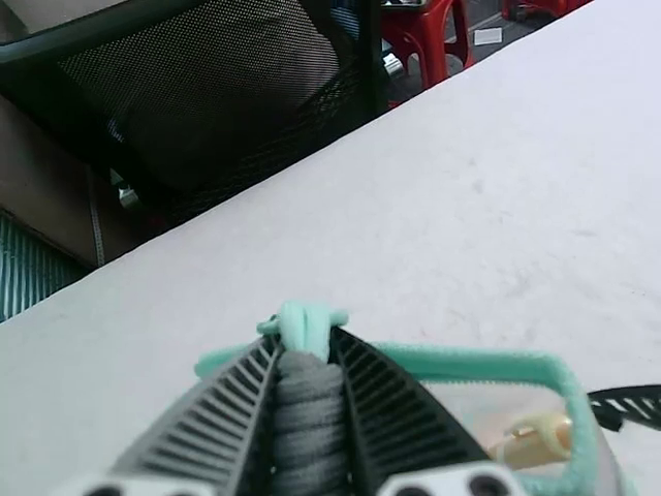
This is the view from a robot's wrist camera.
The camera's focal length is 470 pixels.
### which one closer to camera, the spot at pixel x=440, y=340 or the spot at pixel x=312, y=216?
the spot at pixel x=440, y=340

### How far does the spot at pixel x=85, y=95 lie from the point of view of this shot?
518 mm

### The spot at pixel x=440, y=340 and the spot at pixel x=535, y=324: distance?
69 mm

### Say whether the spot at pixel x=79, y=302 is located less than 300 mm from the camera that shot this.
no

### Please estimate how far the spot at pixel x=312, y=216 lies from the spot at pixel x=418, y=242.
112 mm

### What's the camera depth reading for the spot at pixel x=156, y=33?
502 mm

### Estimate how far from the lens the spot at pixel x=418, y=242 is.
412 mm

